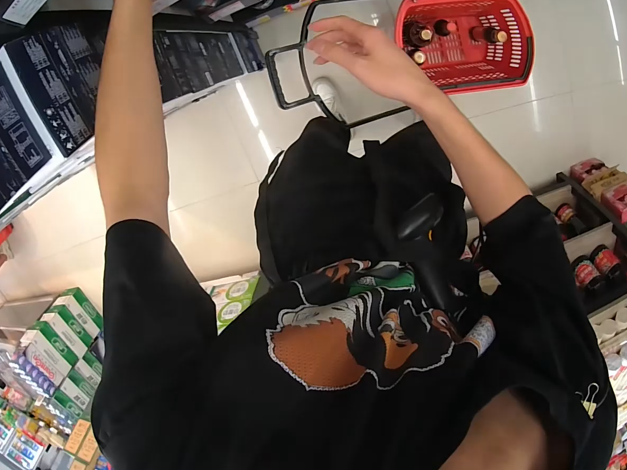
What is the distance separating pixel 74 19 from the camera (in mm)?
279

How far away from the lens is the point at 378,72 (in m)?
0.298

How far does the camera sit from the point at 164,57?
53.6 cm

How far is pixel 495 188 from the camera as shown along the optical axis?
316mm

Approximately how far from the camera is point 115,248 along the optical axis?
0.243 meters

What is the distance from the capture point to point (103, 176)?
0.853 feet

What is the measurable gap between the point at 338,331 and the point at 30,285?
2.915 meters

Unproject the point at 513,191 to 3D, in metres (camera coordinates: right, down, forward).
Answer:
(0.225, -0.043, 0.313)

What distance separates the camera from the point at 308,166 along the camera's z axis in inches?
23.22

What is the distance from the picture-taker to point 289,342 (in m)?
0.229

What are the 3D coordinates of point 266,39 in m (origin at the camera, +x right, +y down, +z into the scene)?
(-0.177, -0.747, 1.077)

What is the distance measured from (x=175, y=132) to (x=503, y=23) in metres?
1.469

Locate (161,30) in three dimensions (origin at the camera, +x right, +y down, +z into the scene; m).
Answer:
(-0.320, -0.423, 0.525)

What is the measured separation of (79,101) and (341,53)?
321 mm

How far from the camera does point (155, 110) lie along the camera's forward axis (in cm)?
27.9
